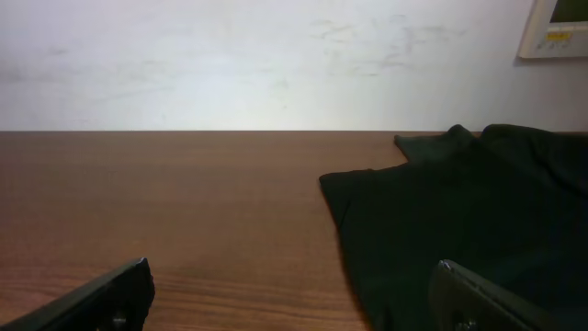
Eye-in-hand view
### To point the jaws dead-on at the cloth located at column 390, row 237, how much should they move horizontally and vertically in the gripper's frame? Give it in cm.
11.3 centimeters right, then 14.7 centimeters down.

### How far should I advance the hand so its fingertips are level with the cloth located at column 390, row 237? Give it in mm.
204 millimeters.

